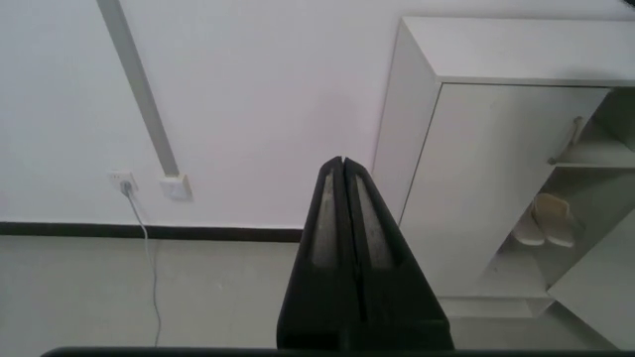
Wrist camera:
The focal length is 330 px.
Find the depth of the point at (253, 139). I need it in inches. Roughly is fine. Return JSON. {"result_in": 33}
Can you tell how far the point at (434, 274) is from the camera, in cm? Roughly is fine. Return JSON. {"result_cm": 78}
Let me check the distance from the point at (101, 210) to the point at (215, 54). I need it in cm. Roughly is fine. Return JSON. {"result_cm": 69}
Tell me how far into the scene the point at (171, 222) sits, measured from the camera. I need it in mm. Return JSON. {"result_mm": 1066}
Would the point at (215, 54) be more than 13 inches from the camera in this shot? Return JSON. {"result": true}
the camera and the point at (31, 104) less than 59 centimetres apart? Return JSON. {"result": false}
